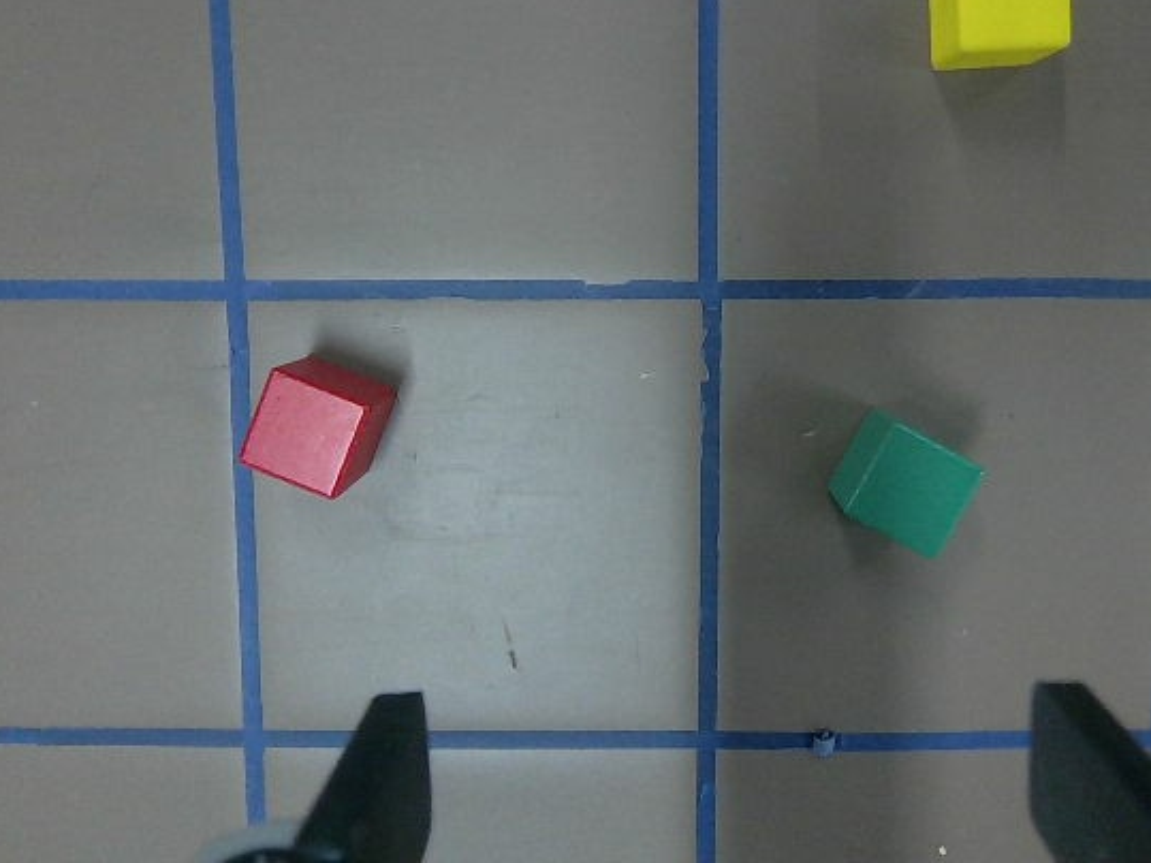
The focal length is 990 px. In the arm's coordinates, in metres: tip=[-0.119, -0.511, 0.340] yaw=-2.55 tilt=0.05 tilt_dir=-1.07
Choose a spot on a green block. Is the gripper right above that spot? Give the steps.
Green block: pixel (897, 483)
Where the gripper would land: (671, 422)
Error right in the image ≈ 0.103 m
Error up in the image ≈ -0.024 m
Image right, in the arm's axes = (cos(yaw), sin(yaw)) = (cos(-2.55), sin(-2.55)) = (-0.830, -0.558)
Image up, in the arm's axes = (-sin(yaw), cos(yaw)) = (0.558, -0.830)
Move = error right · image right + error up · image up = 0.103 · (-0.830, -0.558) + (-0.024) · (0.558, -0.830) = (-0.099, -0.038) m
New position = tip + move = (-0.119, -0.511) + (-0.099, -0.038) = (-0.218, -0.549) m
Distance to move = √((-0.099)² + (-0.038)²) = 0.106 m
Lined up (within 0.02 m)? 0.106 ≥ 0.02, so no
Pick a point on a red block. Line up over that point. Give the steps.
Red block: pixel (323, 415)
Where the gripper would land: (671, 422)
Error right in the image ≈ -0.162 m
Error up in the image ≈ 0.014 m
Image right, in the arm's axes = (cos(yaw), sin(yaw)) = (cos(-2.55), sin(-2.55)) = (-0.830, -0.558)
Image up, in the arm's axes = (-sin(yaw), cos(yaw)) = (0.558, -0.830)
Move = error right · image right + error up · image up = -0.162 · (-0.830, -0.558) + 0.014 · (0.558, -0.830) = (0.142, 0.079) m
New position = tip + move = (-0.119, -0.511) + (0.142, 0.079) = (0.023, -0.432) m
Distance to move = √(0.142² + 0.079²) = 0.162 m
Lined up to begin with (within 0.02 m)? 0.162 ≥ 0.02, so no
